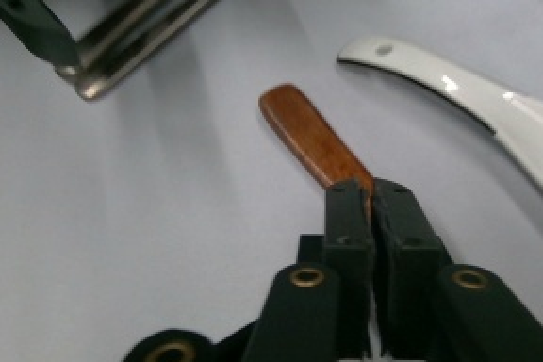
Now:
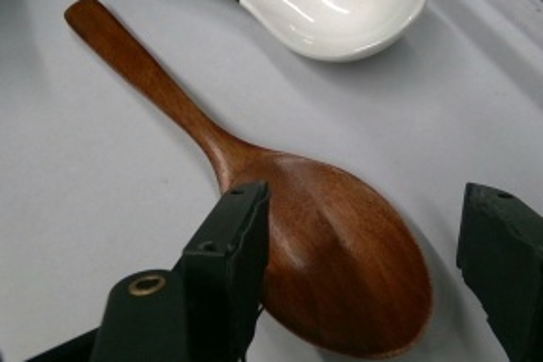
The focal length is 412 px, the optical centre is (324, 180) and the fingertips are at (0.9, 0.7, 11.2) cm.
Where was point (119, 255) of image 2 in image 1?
out of view
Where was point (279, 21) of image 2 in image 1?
out of view
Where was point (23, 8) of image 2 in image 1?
[199, 78]
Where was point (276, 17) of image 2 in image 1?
out of view
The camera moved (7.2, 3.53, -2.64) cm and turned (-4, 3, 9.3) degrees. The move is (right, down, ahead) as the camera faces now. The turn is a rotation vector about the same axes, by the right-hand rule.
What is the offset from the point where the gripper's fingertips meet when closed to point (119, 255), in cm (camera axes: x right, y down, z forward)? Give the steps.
Same point in image 1: out of view, so can't triangulate
Depth ~ 12.8 cm
Right of the camera = (x - centre x) * depth / focal length = (119 - 324) * 12.8 / 412 = -6.4 cm
Down from the camera = (y - centre y) * depth / focal length = (255 - 180) * 12.8 / 412 = 2.3 cm
From the fingertips = (right, down, depth) - fingertips = (-6.4, 2.3, 12.8) - (0.9, 0.7, 11.2) = (-7.3, 1.6, 1.6) cm
Between the fingers? no
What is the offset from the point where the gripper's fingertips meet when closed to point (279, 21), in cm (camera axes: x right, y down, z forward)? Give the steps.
Same point in image 1: out of view, so can't triangulate
Depth ~ 14.3 cm
Right of the camera = (x - centre x) * depth / focal length = (279 - 324) * 14.3 / 412 = -1.6 cm
Down from the camera = (y - centre y) * depth / focal length = (21 - 180) * 14.3 / 412 = -5.5 cm
From the fingertips = (right, down, depth) - fingertips = (-1.6, -5.5, 14.3) - (0.9, 0.7, 11.2) = (-2.5, -6.2, 3.1) cm
Between the fingers? no
